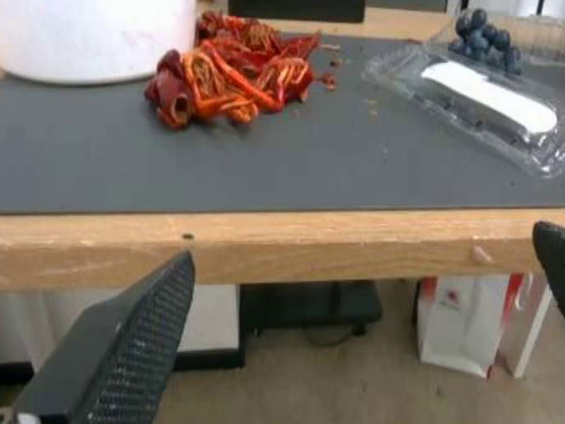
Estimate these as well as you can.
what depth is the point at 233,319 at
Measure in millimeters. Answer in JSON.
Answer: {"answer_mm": 1127}
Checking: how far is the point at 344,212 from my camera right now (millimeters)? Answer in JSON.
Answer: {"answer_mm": 248}
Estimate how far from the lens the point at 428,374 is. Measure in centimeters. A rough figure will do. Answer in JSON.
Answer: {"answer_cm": 116}
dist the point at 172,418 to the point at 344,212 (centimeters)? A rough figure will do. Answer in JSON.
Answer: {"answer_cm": 97}
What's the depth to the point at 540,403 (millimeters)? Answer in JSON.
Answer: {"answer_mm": 1083}
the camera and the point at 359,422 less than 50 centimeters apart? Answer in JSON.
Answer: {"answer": false}
